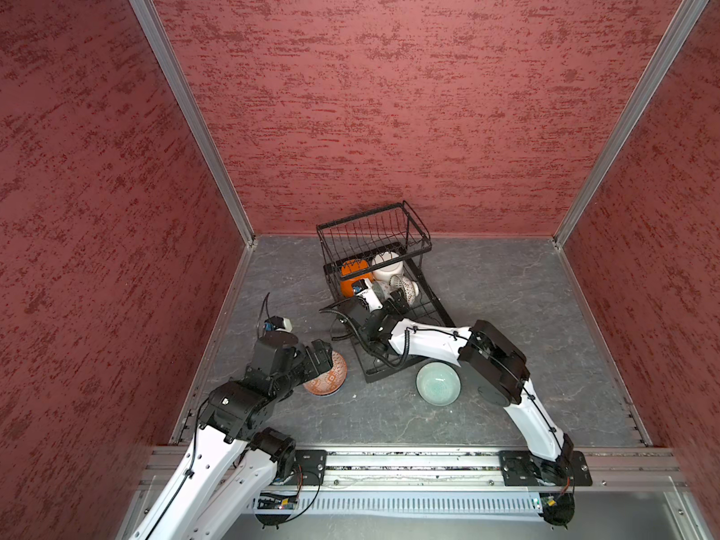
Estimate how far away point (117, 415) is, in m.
0.669
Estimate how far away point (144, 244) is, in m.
0.742
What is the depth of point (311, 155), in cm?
101.3
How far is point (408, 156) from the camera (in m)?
1.006
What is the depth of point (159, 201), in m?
0.795
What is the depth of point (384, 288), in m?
0.942
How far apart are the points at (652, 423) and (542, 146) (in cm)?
81.4
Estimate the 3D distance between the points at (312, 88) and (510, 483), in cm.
107.3
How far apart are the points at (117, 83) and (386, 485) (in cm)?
103.6
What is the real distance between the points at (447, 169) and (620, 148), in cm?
50.5
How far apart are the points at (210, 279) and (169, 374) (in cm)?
30.4
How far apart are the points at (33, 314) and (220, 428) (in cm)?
36.2
